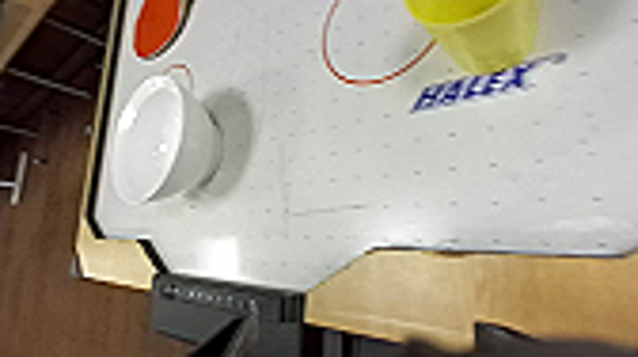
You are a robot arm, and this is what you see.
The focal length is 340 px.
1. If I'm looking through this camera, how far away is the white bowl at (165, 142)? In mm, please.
Roughly 434mm.
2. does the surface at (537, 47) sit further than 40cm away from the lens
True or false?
False
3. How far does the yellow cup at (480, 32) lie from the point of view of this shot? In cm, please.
Around 18.9cm.
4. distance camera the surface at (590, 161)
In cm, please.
The surface at (590, 161) sits about 19.9cm away.
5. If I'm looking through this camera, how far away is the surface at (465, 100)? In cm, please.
It's roughly 25.0cm from the lens.
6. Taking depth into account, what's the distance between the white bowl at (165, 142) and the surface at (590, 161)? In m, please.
The distance is about 0.424m.
